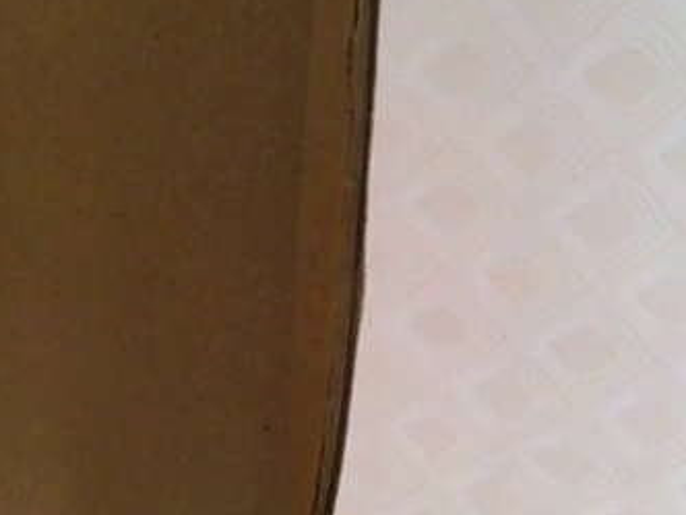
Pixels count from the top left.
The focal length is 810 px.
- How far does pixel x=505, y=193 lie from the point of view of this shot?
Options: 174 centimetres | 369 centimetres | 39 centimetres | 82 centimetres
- 39 centimetres
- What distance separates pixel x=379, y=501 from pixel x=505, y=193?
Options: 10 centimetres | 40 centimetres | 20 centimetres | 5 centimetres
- 20 centimetres
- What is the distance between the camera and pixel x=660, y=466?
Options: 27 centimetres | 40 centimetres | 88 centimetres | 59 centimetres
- 40 centimetres
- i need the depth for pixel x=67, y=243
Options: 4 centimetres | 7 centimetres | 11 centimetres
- 11 centimetres
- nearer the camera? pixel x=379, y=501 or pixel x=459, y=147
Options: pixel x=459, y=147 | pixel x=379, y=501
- pixel x=459, y=147
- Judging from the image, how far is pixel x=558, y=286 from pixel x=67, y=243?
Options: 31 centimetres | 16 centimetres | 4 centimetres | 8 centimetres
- 31 centimetres
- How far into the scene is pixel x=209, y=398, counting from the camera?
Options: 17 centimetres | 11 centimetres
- 11 centimetres
